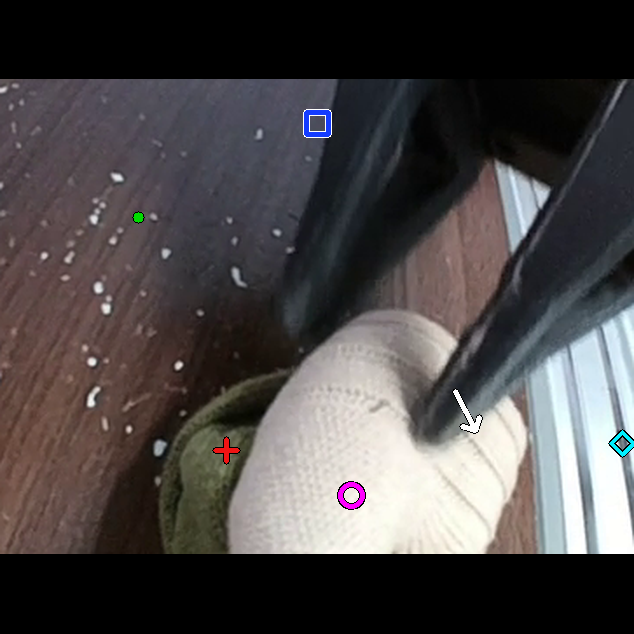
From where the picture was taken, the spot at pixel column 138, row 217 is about 15.7 centimetres away.
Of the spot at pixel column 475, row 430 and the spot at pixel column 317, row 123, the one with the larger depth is the spot at pixel column 317, row 123.
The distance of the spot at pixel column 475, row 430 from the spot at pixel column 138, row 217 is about 10.6 centimetres.
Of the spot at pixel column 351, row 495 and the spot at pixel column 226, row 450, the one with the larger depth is the spot at pixel column 226, row 450.
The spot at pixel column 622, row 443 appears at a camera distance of 21.2 centimetres.
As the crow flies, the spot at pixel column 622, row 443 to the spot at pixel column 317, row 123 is 17.9 centimetres.
